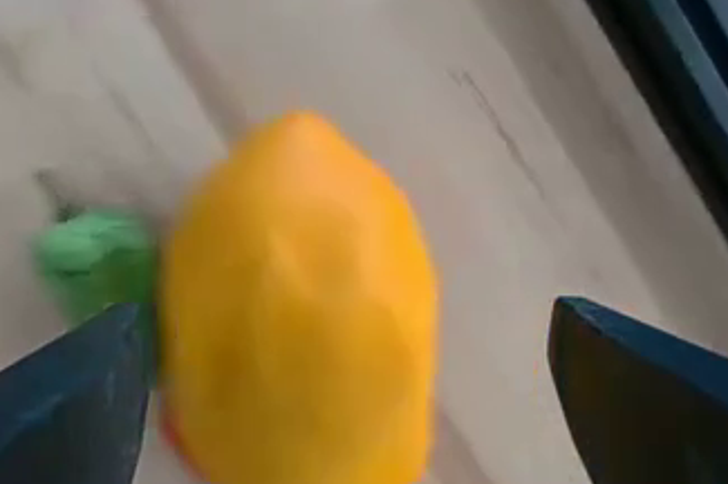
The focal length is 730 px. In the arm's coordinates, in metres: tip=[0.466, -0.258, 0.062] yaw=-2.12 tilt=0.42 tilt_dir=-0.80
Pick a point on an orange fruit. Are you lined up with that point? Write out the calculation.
Orange fruit: at (299, 321)
Where the gripper would land: (351, 323)
Error right in the image ~ -0.009 m
Error up in the image ~ 0.001 m
Image right, in the arm's axes = (cos(yaw), sin(yaw)) = (cos(-2.12), sin(-2.12)) = (-0.522, -0.853)
Image up, in the arm's axes = (-sin(yaw), cos(yaw)) = (0.853, -0.522)
Move = error right * image right + error up * image up = -0.009 * (-0.522, -0.853) + 0.001 * (0.853, -0.522) = (0.006, 0.007) m
New position = tip + move = (0.466, -0.258) + (0.006, 0.007) = (0.472, -0.251) m
Distance to move = sqrt(0.006**2 + 0.007**2) = 0.009 m
Lined up (within 0.02 m)? 0.009 < 0.02, so yes
